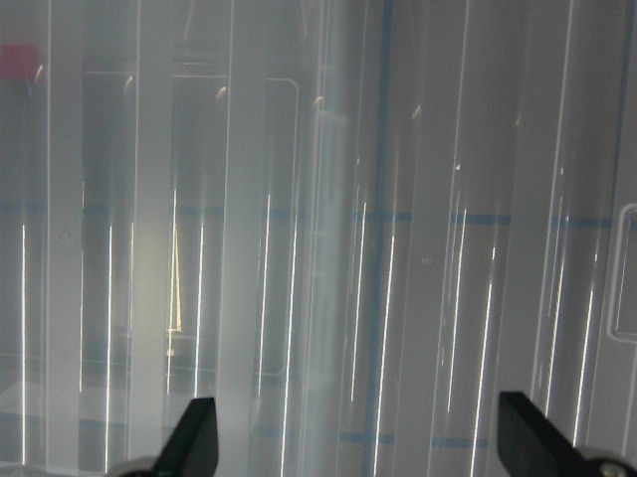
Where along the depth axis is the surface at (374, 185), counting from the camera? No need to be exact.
47 cm
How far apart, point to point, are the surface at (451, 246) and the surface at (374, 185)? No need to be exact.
10 cm
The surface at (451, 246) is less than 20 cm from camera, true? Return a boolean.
false
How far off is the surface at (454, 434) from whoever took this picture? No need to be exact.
50 cm
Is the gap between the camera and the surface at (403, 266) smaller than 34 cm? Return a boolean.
false
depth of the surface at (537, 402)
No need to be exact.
49 cm
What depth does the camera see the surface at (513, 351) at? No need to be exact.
48 cm
